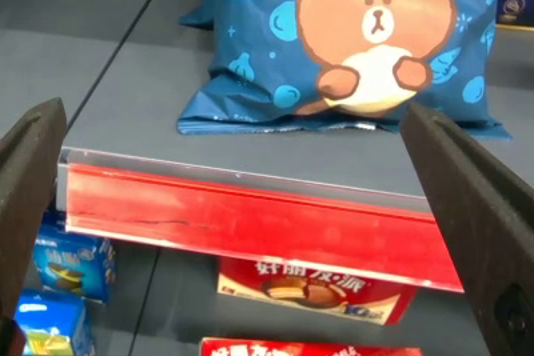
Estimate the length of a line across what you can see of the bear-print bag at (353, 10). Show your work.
Physical size ≈ 19.6 cm
Edges: (199, 9), (494, 11)
Apparent size = √((494 − 199)² + (11 − 9)²) = 295 px
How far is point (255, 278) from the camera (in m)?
0.55
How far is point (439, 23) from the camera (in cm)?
21.7
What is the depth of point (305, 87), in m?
0.22
